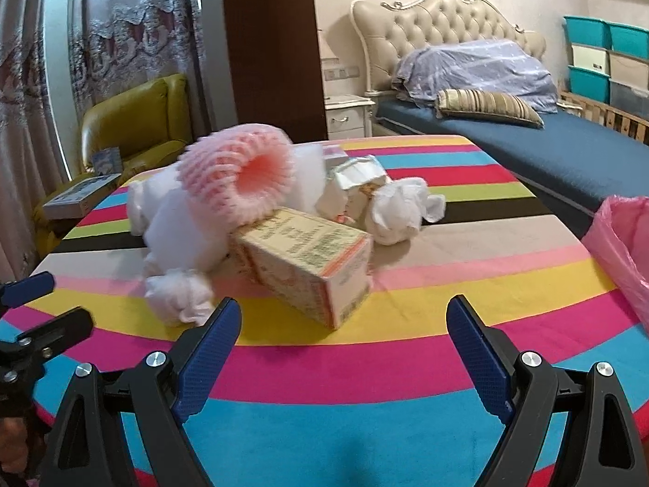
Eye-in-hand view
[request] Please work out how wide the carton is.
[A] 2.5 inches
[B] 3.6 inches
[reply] [A]
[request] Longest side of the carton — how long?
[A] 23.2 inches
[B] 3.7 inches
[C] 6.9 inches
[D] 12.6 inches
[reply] [B]
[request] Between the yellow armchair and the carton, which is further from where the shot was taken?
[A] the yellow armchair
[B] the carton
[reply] [A]
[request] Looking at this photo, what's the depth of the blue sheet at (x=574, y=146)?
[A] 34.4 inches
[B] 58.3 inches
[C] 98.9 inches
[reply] [A]
